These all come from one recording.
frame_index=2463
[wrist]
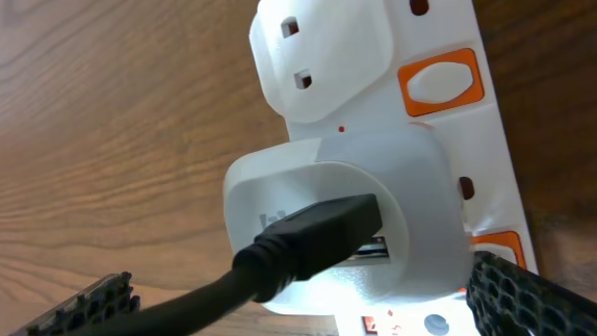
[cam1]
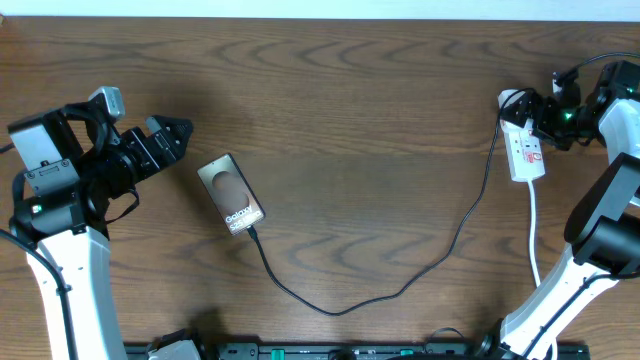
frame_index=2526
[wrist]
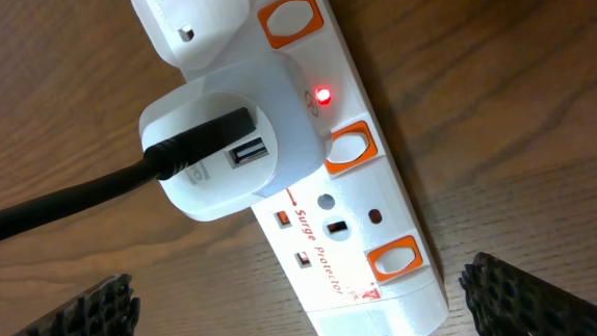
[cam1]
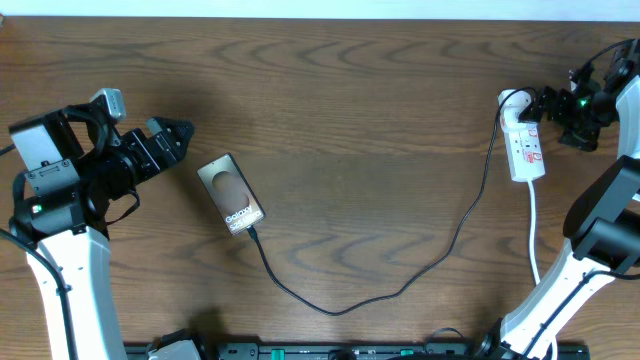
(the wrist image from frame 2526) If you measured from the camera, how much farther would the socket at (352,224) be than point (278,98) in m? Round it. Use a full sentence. The front-to-back separation from point (278,98) back to the socket at (352,224) is 0.04 m.
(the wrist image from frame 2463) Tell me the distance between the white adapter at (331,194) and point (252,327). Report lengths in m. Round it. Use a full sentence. From the white adapter at (331,194) to point (252,327) it is 0.13 m.
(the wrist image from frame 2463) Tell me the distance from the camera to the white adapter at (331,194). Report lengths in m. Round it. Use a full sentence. The white adapter at (331,194) is at a depth of 0.08 m.
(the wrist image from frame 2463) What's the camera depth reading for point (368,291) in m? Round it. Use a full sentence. Point (368,291) lies at roughly 0.08 m from the camera.
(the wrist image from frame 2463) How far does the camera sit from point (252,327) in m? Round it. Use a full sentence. The depth of point (252,327) is 0.18 m.
